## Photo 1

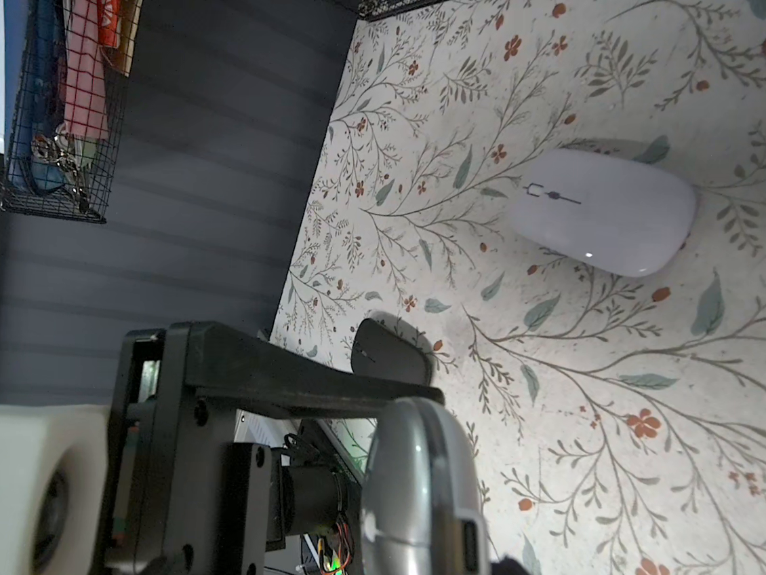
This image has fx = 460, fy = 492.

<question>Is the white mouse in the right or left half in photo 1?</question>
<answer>right</answer>
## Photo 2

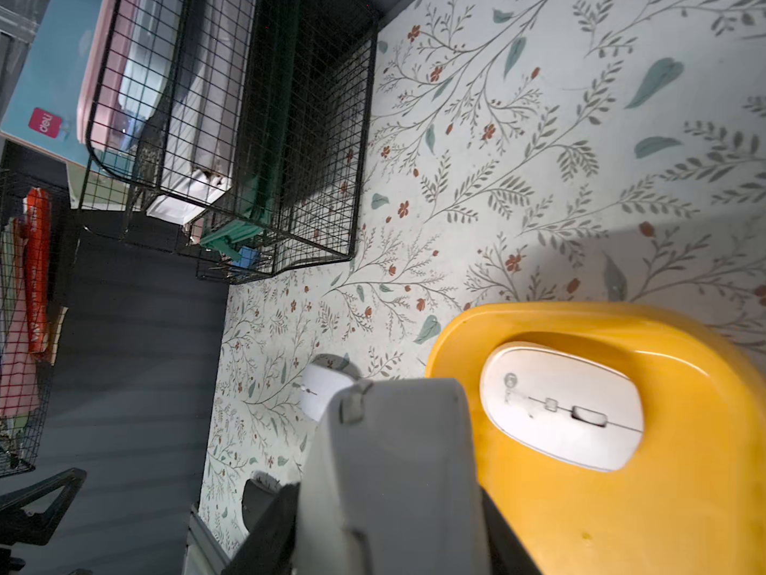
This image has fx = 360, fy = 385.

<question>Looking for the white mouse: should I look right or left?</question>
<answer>right</answer>
